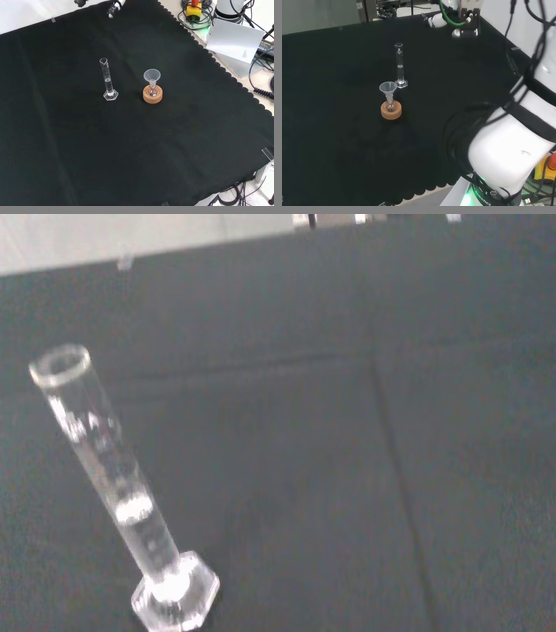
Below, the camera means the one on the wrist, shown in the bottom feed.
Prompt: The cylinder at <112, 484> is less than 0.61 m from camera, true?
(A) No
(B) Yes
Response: B

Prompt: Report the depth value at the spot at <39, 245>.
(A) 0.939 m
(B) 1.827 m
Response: B

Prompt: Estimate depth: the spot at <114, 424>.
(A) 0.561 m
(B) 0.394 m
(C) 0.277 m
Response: C

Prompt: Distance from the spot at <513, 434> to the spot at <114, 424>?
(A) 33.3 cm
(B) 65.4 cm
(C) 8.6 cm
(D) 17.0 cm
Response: A

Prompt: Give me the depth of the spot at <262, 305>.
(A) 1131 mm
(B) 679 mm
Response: B

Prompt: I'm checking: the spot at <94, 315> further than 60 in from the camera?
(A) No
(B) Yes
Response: A

